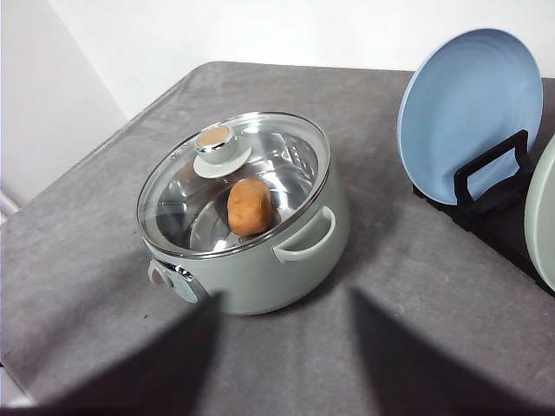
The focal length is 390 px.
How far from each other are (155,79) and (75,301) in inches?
36.03

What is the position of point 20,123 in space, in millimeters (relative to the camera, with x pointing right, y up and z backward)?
(-897, 283, -1334)

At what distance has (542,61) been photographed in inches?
24.49

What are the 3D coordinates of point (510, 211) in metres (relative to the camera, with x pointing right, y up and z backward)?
(0.269, -0.005, -0.470)

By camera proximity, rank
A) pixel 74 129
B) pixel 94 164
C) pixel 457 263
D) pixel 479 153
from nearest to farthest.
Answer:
pixel 457 263 < pixel 479 153 < pixel 94 164 < pixel 74 129

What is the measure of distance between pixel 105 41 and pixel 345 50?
0.91 metres

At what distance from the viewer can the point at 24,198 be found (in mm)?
1423

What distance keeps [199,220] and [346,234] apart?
19.6cm

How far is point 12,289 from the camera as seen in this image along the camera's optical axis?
2.125 feet

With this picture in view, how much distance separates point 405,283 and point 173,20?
944mm

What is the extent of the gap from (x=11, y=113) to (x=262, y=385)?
1.35 meters

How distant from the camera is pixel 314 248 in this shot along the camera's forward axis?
14.61 inches

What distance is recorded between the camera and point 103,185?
787 mm

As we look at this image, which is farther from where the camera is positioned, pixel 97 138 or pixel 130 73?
pixel 97 138

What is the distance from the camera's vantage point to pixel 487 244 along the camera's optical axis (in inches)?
18.04

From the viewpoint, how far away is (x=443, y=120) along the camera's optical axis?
1.532ft

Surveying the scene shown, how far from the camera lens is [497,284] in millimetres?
423

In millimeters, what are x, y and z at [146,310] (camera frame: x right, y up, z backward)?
(-189, -142, -536)

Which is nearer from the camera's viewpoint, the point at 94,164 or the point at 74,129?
the point at 94,164

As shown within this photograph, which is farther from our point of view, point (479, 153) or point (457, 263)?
point (479, 153)

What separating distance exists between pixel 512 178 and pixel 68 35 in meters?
1.46

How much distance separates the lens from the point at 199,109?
2.938ft

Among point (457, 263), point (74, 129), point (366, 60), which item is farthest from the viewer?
point (74, 129)
